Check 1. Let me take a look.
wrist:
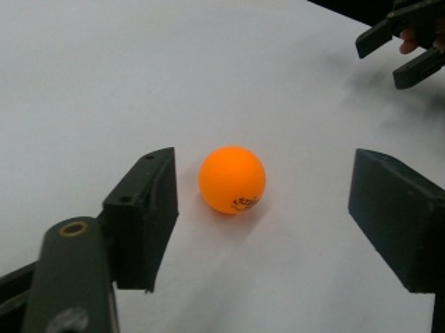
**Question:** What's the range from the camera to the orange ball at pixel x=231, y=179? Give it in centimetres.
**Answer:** About 16.6 cm.

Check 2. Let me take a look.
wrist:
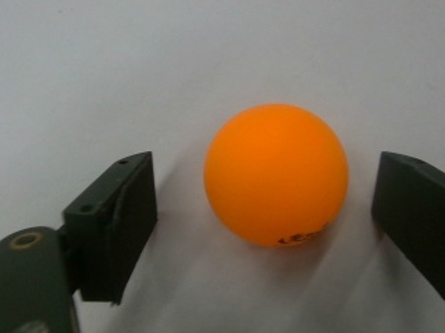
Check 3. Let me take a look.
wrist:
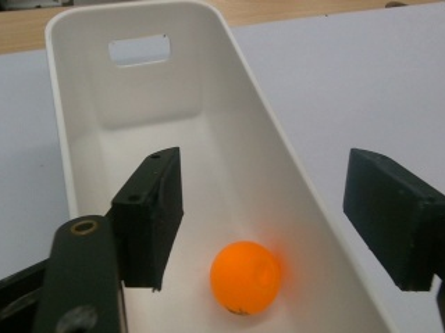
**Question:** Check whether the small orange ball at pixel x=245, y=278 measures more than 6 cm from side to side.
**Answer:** No.

